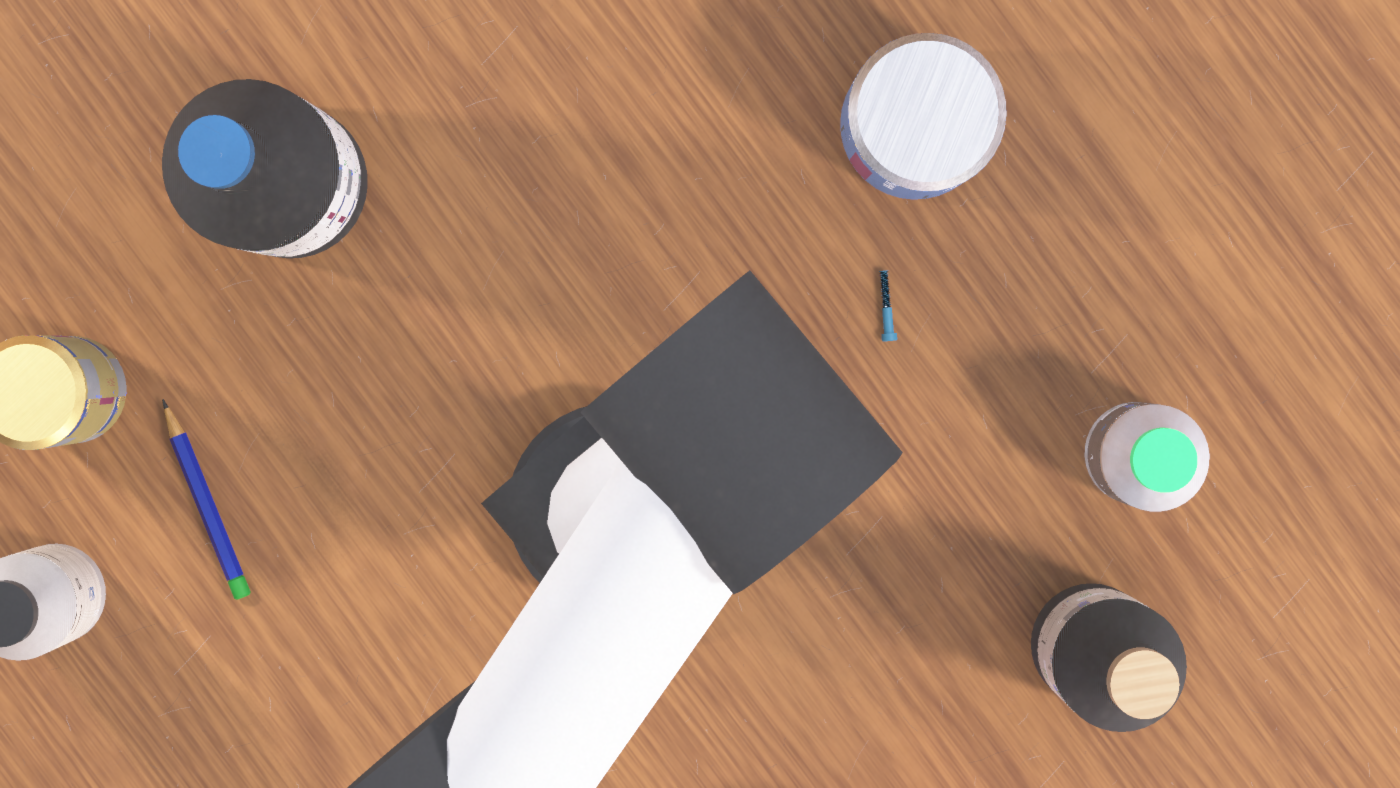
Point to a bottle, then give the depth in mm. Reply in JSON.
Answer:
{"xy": [1109, 657], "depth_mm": 1712}

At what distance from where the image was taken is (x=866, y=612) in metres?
1.909

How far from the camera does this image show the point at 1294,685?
1909mm

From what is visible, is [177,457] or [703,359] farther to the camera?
[177,457]

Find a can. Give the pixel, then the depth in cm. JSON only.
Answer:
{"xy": [923, 116], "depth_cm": 179.6}

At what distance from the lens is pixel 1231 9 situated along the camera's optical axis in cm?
190.5

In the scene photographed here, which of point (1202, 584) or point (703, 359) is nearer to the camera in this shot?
point (703, 359)

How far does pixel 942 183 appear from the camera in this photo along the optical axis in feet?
5.897

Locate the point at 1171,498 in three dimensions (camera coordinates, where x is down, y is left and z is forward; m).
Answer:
(0.049, -0.222, 1.812)

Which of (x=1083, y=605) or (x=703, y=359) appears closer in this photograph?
(x=703, y=359)

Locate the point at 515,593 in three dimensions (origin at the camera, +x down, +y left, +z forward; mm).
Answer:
(99, 91, 1909)

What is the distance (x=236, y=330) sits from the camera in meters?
1.907

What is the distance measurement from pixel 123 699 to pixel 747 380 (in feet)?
2.232

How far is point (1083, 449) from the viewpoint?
75.11 inches

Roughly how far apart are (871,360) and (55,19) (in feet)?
1.436

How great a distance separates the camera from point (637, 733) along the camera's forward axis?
6.265 feet

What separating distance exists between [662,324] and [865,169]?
0.139 meters

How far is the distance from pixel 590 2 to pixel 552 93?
0.160 ft

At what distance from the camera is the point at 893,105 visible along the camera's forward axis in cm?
179.6
